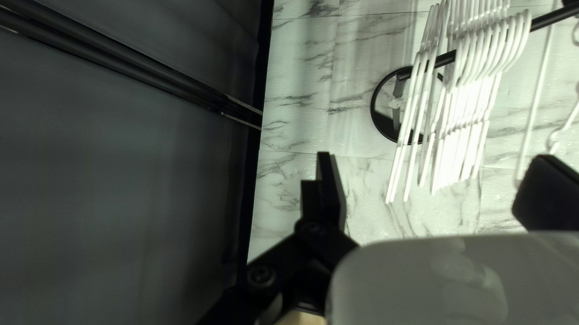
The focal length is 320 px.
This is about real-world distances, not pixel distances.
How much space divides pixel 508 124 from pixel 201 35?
2.080ft

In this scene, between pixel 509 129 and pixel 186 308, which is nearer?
pixel 509 129

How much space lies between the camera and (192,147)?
718mm

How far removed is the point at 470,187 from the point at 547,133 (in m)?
0.159

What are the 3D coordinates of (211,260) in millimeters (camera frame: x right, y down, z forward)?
(-191, 218, 808)

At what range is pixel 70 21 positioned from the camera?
0.427 metres

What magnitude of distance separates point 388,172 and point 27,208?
59.4cm

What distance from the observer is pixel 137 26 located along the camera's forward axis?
542mm

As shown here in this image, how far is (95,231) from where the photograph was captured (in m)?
0.503

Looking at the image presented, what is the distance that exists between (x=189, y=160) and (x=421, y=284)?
2.254 ft

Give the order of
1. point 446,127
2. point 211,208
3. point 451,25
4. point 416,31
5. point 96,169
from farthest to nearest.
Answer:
point 211,208, point 416,31, point 96,169, point 446,127, point 451,25

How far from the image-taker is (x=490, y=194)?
0.619m

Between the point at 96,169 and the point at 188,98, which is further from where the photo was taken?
the point at 188,98

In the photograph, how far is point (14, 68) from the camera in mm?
391

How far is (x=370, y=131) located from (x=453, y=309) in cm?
65.1

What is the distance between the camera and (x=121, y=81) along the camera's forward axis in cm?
53.5

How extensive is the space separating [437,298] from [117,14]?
1.943ft

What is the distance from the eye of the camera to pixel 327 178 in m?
0.126

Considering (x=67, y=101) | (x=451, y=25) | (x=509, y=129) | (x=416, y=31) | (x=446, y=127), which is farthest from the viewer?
(x=416, y=31)

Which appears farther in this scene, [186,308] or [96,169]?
[186,308]

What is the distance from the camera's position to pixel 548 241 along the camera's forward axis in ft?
0.270

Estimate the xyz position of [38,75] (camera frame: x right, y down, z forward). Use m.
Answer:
(-0.317, -0.121, 0.416)

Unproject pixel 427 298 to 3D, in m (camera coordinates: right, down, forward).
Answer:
(0.029, 0.027, 0.069)
